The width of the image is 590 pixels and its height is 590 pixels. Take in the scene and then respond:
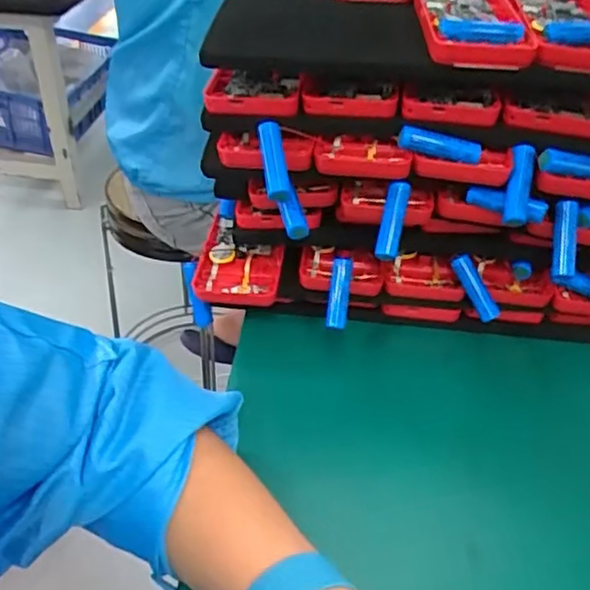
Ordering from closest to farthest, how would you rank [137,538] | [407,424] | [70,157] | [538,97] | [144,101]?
[137,538] < [538,97] < [407,424] < [144,101] < [70,157]

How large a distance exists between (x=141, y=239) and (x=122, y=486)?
810 millimetres

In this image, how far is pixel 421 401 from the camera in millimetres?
469

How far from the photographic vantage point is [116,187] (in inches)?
46.63

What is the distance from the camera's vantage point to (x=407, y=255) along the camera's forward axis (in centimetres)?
49.1

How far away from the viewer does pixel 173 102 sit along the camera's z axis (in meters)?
0.859

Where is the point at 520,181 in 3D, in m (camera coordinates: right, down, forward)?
(0.142, -0.071, 0.396)

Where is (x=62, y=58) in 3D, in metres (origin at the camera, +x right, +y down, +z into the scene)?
(-0.827, -0.843, 2.272)

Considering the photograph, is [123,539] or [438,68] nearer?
[123,539]

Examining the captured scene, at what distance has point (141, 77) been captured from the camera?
0.883 m

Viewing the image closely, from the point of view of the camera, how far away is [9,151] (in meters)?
1.934

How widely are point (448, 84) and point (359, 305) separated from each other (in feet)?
0.584

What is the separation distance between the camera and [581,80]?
398mm

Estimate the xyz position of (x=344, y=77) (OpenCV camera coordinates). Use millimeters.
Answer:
(32, -139, 403)

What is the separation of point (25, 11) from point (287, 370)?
148.8 centimetres

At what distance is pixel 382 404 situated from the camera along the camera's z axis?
0.465 metres

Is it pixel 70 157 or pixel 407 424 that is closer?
pixel 407 424

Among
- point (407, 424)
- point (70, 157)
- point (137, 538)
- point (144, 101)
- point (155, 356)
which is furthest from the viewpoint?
point (70, 157)

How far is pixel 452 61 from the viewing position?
37.9 cm

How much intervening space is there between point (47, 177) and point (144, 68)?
125.1 centimetres

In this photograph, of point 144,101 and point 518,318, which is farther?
point 144,101

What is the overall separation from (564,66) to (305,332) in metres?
0.258

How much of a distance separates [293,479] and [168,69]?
1.952 ft
